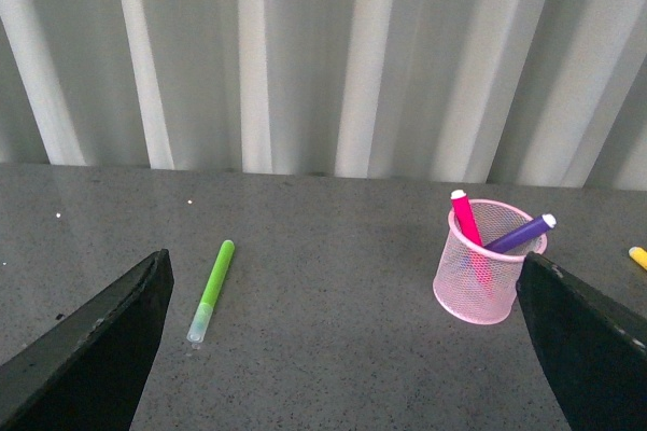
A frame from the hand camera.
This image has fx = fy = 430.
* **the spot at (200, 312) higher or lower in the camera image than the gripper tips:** Lower.
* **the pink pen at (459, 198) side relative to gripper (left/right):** Right.
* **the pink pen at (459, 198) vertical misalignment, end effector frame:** 14.4 cm down.
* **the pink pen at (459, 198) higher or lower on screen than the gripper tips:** Higher.
